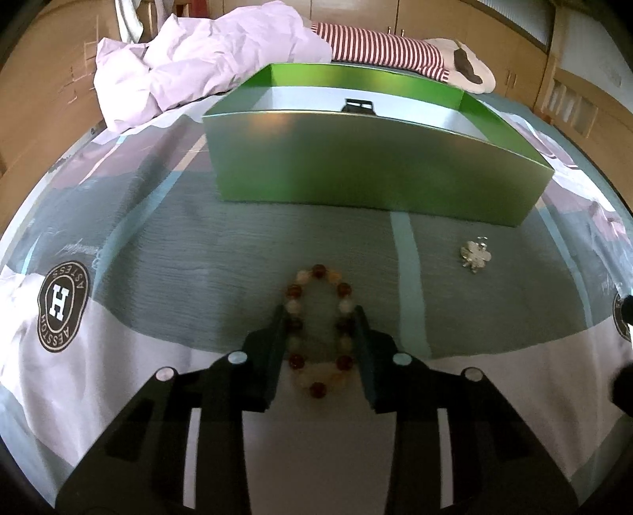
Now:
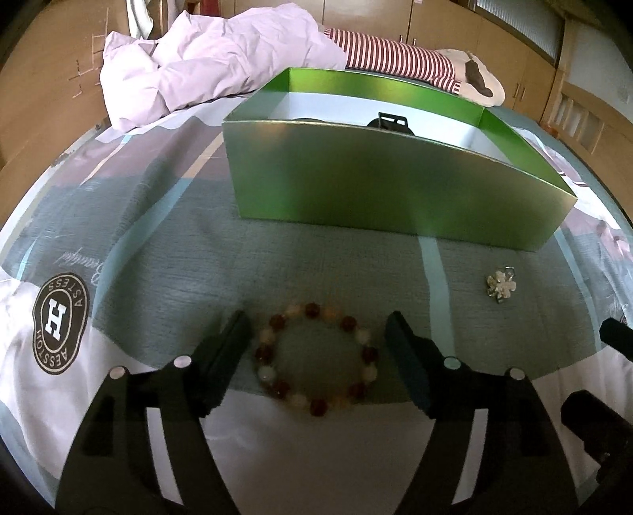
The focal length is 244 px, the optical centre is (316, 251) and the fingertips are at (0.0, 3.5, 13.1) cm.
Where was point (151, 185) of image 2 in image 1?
[145, 178]
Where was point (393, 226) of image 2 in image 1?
[367, 203]
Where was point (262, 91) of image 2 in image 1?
[243, 87]
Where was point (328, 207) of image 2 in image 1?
[303, 188]
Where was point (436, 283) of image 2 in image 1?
[406, 254]
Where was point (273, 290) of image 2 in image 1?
[251, 264]
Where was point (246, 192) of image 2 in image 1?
[226, 178]
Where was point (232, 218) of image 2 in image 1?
[216, 202]
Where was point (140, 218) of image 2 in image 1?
[135, 207]
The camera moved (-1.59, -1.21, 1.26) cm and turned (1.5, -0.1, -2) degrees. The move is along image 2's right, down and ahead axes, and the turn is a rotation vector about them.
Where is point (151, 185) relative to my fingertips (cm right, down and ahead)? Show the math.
In image 1: (145, 178)
Lens distortion: too large to triangulate
Depth by eye ≈ 16.6 cm
Right of the camera ≈ -14.0 cm
Down from the camera ≈ -5.6 cm
From the fingertips = (right, down, depth) − fingertips = (-14.0, -5.6, 16.6) − (0.0, 3.5, 13.1) = (-14.0, -9.1, 3.5) cm
Would closing now pinch that exact spot? no
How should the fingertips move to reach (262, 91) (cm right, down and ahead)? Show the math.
In image 1: (243, 87)
Lens distortion: too large to triangulate
Depth by eye ≈ 15.9 cm
Right of the camera ≈ -4.3 cm
Down from the camera ≈ -12.6 cm
From the fingertips = (right, down, depth) − fingertips = (-4.3, -12.6, 15.9) − (0.0, 3.5, 13.1) = (-4.3, -16.1, 2.8) cm
Would closing now pinch that exact spot? no
